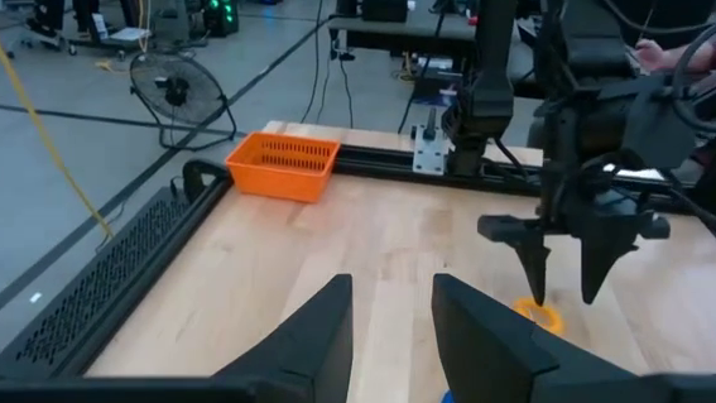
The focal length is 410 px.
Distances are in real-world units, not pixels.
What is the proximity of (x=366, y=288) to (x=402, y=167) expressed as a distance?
0.268m

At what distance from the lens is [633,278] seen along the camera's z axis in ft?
1.676

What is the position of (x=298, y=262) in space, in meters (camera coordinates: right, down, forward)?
(-0.074, 0.076, 0.509)

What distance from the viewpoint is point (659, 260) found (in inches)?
21.29

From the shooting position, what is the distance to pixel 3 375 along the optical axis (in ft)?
2.090

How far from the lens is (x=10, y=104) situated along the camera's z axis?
2.968 m

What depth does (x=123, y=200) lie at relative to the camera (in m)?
2.048

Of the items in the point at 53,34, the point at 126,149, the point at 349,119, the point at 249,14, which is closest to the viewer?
the point at 126,149

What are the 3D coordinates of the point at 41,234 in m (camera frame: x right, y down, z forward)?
(-1.428, 0.148, 1.793)

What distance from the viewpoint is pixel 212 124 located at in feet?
9.082

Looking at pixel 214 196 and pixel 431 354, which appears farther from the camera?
pixel 214 196

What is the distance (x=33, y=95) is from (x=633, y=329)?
13.071 ft

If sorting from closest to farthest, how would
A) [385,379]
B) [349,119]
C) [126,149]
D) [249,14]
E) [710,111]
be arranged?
[385,379] < [710,111] < [126,149] < [349,119] < [249,14]

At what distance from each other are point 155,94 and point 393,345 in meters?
2.459

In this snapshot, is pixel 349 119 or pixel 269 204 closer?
pixel 269 204

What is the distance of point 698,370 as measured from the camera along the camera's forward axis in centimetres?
40.2

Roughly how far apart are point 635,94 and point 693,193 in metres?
0.420

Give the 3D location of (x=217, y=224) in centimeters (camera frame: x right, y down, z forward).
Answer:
(-19.4, 3.2, 56.2)

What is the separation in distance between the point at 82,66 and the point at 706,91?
4447 millimetres

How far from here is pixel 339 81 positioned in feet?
11.639

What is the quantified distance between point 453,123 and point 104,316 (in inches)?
20.32

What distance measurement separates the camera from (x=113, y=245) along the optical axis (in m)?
0.880

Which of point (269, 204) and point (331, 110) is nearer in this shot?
point (269, 204)
